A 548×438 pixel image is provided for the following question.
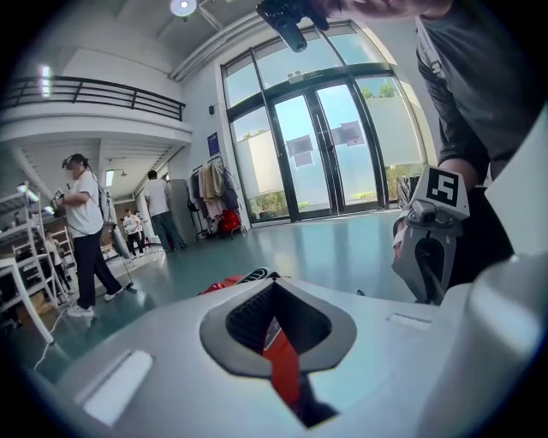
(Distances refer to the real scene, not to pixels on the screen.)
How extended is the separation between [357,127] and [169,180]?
3981 mm

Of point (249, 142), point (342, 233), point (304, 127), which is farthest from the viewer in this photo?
point (249, 142)

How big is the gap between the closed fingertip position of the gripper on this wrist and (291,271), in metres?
1.008

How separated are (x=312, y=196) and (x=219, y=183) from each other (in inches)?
65.05

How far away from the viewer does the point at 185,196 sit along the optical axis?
9.152 ft

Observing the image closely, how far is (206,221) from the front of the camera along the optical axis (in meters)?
2.422

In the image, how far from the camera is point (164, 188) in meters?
2.384

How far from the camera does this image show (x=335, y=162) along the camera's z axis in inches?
76.62

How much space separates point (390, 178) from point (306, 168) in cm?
144.1

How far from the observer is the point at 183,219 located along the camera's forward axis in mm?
2669

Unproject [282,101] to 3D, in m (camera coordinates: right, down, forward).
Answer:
(0.166, -2.195, 1.987)

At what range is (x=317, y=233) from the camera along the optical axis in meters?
1.650

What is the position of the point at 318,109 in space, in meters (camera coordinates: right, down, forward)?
(0.761, -1.854, 1.816)

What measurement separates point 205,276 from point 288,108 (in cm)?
291.2

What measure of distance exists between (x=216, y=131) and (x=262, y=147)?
1067mm

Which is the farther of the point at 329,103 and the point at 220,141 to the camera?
the point at 220,141

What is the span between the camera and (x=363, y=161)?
178.6 cm

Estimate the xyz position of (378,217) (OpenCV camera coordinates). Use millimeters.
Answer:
(1499, 22, 1583)

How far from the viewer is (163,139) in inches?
79.22

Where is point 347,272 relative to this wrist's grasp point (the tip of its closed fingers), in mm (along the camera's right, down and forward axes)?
(527, 361, 726)

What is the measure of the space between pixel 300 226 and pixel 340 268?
1229mm

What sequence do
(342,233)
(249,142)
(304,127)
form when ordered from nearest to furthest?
(342,233) → (304,127) → (249,142)

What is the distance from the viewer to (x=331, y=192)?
208.9 centimetres

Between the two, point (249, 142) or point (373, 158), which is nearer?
point (373, 158)

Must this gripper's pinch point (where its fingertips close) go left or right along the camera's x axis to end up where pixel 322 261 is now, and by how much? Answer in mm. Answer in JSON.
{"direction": "right", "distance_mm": 412}

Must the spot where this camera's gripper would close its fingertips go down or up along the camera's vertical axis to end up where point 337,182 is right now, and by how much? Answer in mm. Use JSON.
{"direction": "up", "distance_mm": 618}
